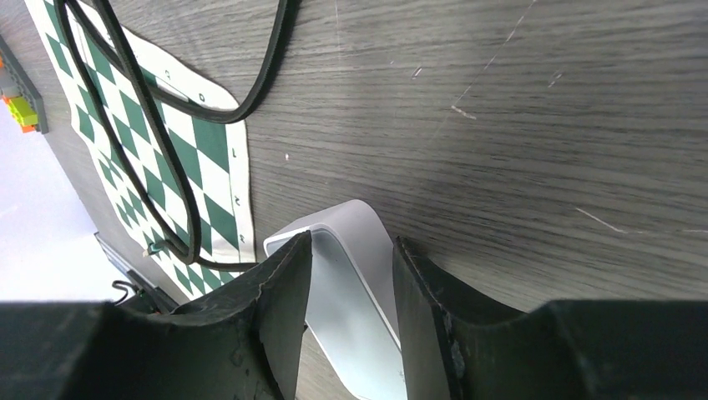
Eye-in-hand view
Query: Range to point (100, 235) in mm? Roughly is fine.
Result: 773
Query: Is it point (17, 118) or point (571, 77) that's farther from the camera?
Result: point (17, 118)
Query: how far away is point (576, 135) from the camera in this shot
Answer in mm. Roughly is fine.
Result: 90
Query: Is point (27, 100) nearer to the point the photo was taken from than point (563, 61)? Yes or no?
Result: no
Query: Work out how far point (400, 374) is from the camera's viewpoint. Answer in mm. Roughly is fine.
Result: 156
